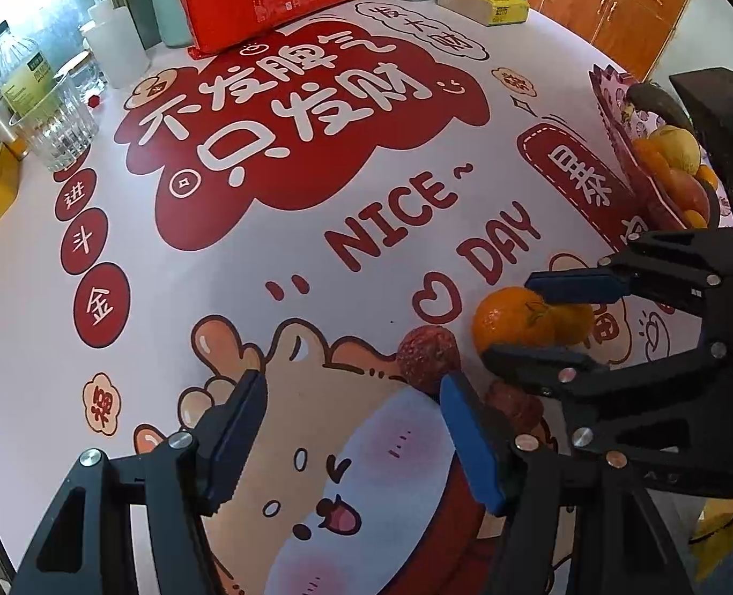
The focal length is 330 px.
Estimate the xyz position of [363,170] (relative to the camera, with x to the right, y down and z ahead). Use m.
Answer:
(-0.001, -0.088, 0.216)

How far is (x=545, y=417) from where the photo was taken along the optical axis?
16.2 cm

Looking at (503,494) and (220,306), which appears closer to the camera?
(503,494)

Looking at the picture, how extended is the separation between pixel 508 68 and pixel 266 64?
0.277m

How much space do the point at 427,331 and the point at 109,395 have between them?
19.0 cm

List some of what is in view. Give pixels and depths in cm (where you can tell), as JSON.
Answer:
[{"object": "yellow tissue pack", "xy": [486, 2]}, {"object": "patterned tray", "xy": [614, 106]}, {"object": "tablecloth", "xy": [297, 272], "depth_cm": 18.5}]

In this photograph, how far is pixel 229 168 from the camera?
0.212 m

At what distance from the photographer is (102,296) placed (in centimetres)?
17.1

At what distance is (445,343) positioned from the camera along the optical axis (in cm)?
14.8

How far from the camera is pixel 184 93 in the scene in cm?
25.0

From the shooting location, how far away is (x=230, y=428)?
79 mm

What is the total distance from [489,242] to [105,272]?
263 millimetres

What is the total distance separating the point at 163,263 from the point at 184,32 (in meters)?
0.345

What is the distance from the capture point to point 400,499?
0.475ft

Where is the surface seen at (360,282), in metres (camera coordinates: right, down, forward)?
(-0.003, -0.008, 0.185)

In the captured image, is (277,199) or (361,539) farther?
(277,199)

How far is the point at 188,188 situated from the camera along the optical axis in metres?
0.205

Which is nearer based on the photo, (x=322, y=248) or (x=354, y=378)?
(x=354, y=378)
